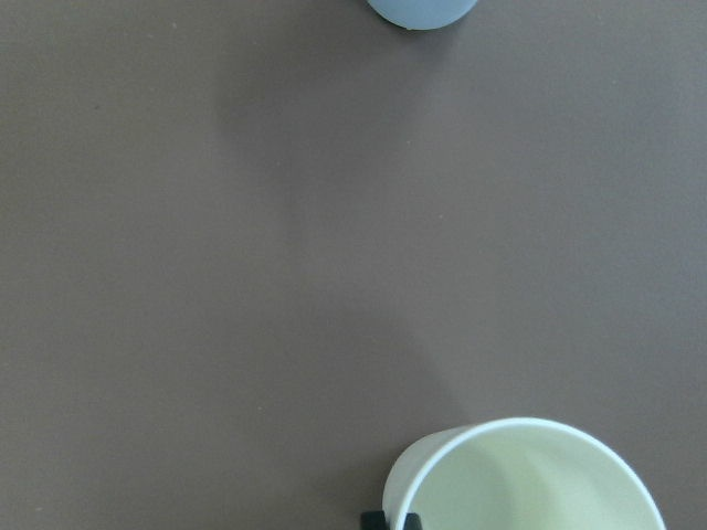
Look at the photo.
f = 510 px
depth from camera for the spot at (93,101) The depth is 21.9 centimetres.
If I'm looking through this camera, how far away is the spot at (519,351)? Somewhere near 22.3 centimetres.
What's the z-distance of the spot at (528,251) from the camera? I'd estimate 22.6 centimetres.
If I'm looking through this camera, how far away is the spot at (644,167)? 23.0 centimetres, roughly.
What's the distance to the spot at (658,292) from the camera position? I'd say 22.8 centimetres.
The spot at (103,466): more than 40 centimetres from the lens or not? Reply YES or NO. NO
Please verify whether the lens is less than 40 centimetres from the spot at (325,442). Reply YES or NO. YES
